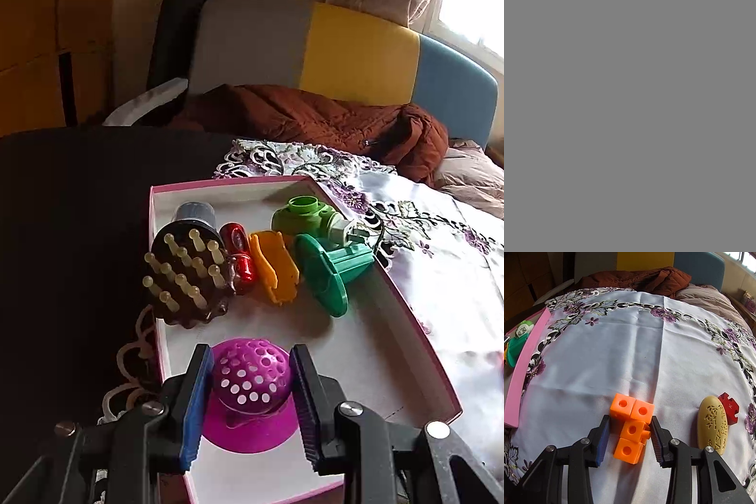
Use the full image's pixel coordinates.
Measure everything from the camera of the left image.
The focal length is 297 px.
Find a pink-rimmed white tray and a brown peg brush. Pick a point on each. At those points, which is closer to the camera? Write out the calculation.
Pink-rimmed white tray: at (361, 347), depth ≈ 22.0 cm
Brown peg brush: at (185, 275), depth ≈ 18.1 cm
Depths: 18.1 < 22.0
Closer: brown peg brush
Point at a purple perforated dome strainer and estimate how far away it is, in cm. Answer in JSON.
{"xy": [249, 380], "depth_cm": 9.3}
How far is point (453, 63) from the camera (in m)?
0.65
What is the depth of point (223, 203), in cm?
32.5
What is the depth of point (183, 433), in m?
0.07
